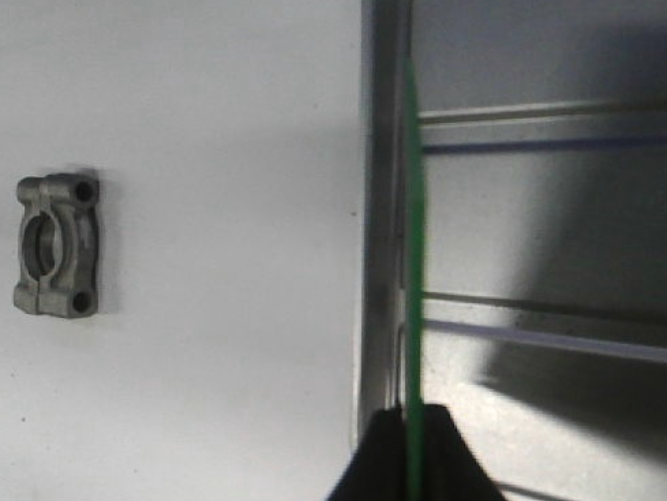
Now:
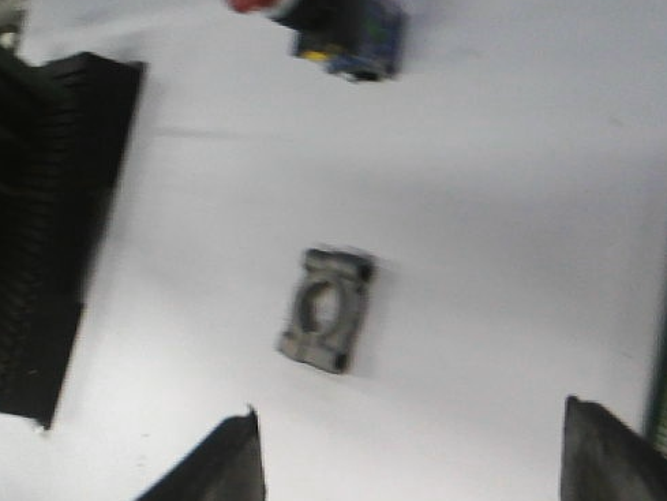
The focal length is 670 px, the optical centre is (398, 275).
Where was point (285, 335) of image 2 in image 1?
[18, 287]
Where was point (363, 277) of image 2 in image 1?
[82, 198]
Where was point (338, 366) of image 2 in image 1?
[80, 308]
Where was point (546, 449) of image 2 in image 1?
[302, 347]
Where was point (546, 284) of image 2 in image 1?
[268, 154]
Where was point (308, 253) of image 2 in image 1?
[22, 183]
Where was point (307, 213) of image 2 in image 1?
[20, 135]
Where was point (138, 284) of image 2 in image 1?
out of view
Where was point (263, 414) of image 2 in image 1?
[30, 382]
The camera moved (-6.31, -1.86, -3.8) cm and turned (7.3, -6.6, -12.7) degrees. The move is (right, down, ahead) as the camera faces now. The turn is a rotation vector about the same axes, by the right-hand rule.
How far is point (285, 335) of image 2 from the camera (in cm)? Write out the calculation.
Match in image 1: (18, 287)
Lens distortion: small
Without the rotation = (18, 287) rotated by (-7.3, 6.6, 12.7) degrees = (110, 298)
Parallax in x = 110 - 285 = -175 px
Pixels from centre = 110 - 398 = -288 px
Depth = (focal length * move right - pixels from centre * move ahead) / parallax = (670 * (-6.31) - (-288) * (-3.8)) / (-175) = (-4227.7 - 1094.4) / (-175) = -5322.1 / (-175) = 30.4 cm
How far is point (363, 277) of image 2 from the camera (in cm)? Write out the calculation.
Match in image 1: (82, 198)
Lens distortion: small
Without the rotation = (82, 198) rotated by (-7.3, 6.6, 12.7) degrees = (188, 229)
Parallax in x = 188 - 363 = -175 px
Pixels from centre = 188 - 398 = -210 px
Depth = (focal length * move right - pixels from centre * move ahead) / parallax = (670 * (-6.31) - (-210) * (-3.8)) / (-175) = (-4227.7 - 798) / (-175) = -5025.7 / (-175) = 28.7 cm
